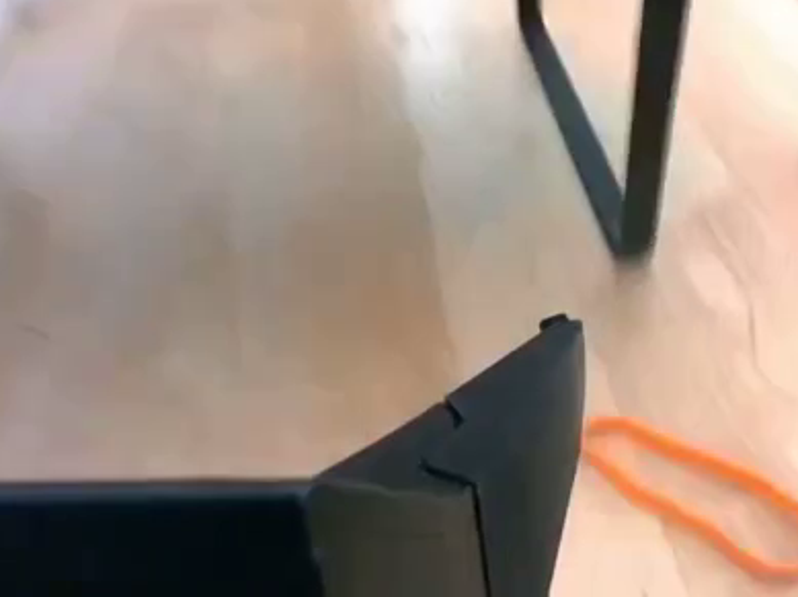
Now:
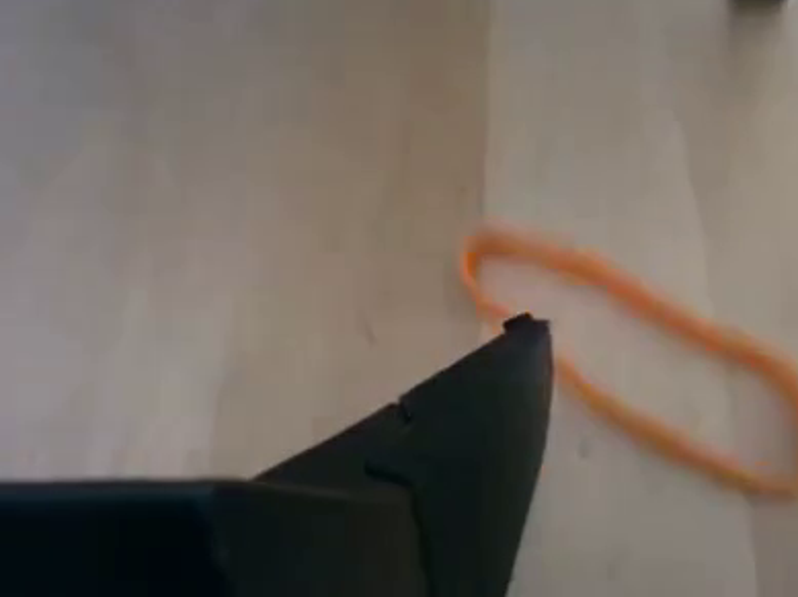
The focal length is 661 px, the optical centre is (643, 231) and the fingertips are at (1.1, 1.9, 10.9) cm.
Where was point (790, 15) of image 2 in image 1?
[657, 267]
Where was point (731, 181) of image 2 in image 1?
[642, 398]
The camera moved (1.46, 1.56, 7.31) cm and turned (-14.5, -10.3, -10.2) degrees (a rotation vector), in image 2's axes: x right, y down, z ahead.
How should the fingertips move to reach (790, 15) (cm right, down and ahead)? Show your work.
In image 1: (657, 267)
Lens distortion: small
Corrected for the turn = (657, 267) rotated by (14.5, 10.3, 10.2) degrees = (787, 110)
Disparity in y = 110 - 15 = 95 px
Pixels from centre = 110 - 231 = -121 px
Depth = (focal length · move down - pixels from centre · move ahead) / disparity = (661 · 1.56 - (-121) · 7.31) / 95 = (1031.16 - (-884.51)) / 95 = 1915.67 / 95 = 20.2 cm
Right of the camera = (x - centre x) · depth / focal length = (790 - 643) · 20.2 / 661 = 4.5 cm
Down from the camera = (y - centre y) · depth / focal length = (15 - 231) · 20.2 / 661 = -6.6 cm
From the fingertips = (right, down, depth) - fingertips = (4.5, -6.6, 20.2) - (1.1, 1.9, 10.9) = (3.4, -8.5, 9.3) cm
Would the fingertips close on that exact spot? no
